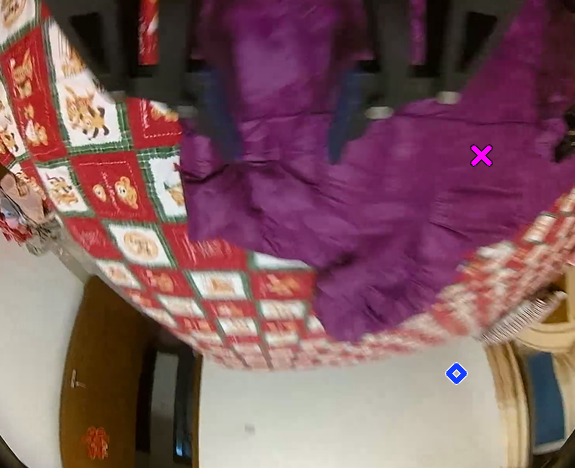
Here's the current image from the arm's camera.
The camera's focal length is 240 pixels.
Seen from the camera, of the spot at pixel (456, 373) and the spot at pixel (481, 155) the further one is the spot at pixel (456, 373).
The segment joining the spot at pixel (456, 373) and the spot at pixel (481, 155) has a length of 2283 mm.
